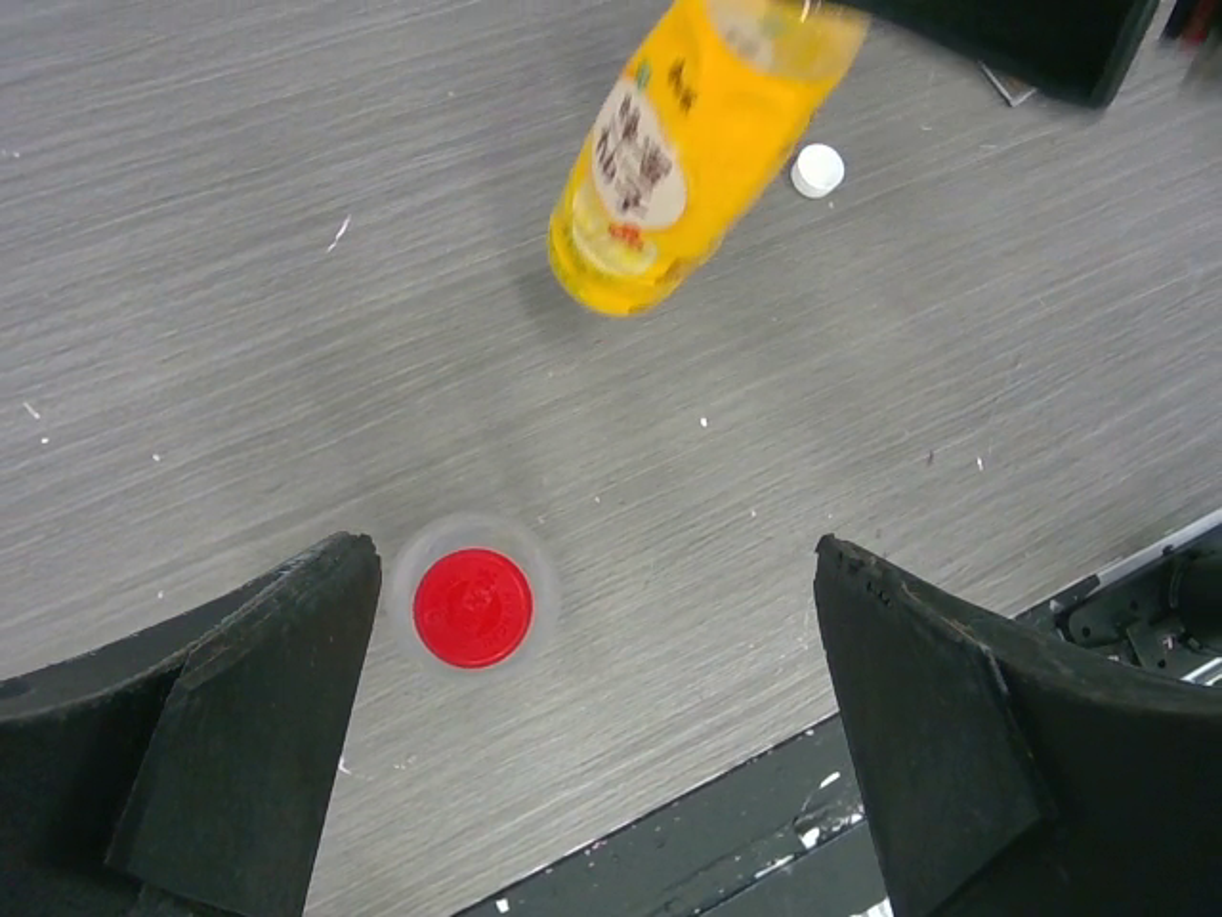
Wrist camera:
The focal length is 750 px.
[request] The red cap at 472,610 width (millimetres)?
[reply] 30 millimetres.
[request] the white cap at 816,172 vs the red cap at 472,610, which is further away
[reply] The white cap.
